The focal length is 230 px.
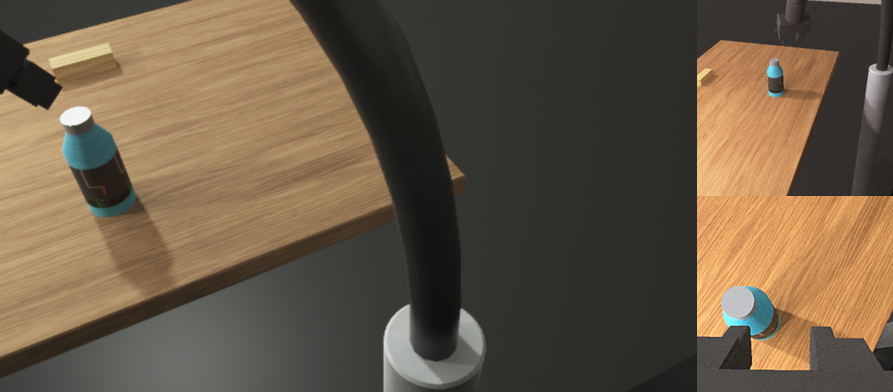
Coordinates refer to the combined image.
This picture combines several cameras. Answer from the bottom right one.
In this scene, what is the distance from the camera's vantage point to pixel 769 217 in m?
0.373

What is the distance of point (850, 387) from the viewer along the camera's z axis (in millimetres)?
56

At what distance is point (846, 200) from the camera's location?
376 mm

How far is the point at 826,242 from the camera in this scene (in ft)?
1.176

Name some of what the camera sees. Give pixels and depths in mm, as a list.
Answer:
- bottle [751, 311]: 210 mm

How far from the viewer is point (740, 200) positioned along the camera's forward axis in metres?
0.383

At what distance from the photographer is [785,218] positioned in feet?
1.219

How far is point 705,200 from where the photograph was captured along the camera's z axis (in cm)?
38.5
